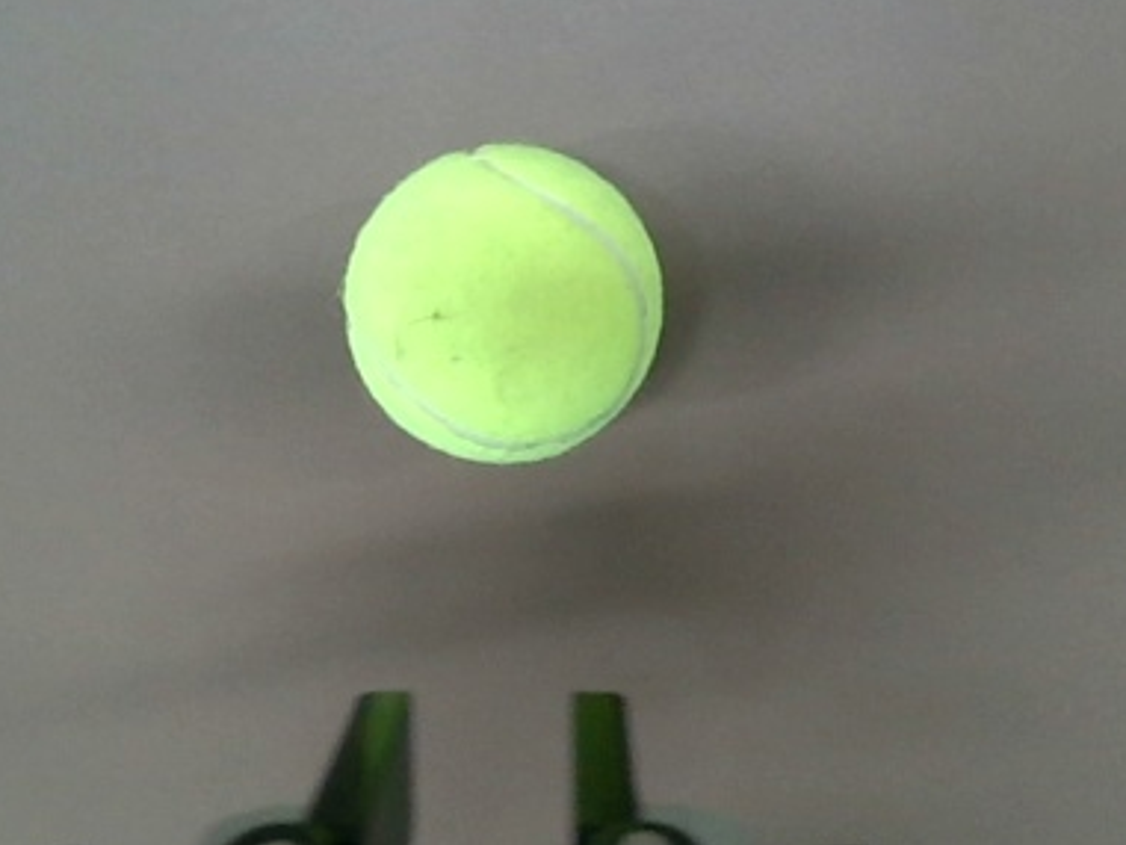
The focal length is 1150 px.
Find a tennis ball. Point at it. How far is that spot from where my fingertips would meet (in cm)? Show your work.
Where the fingertips would meet: at (486, 758), depth ≈ 16.4 cm
Tennis ball: at (500, 296), depth ≈ 21.4 cm
Ahead = object depth − fingertip depth = 21.4 − 16.4 = 5.0 cm
Right of the fingertips ≈ 0.0 cm
Down from the fingertips ≈ -6.8 cm
Total distance = √(ahead² + right² + down²) = √(5.0² + 0.0² + (-6.8)²) = 8.4 cm
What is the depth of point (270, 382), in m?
0.277
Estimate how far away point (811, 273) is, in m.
0.264
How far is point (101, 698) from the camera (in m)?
0.301
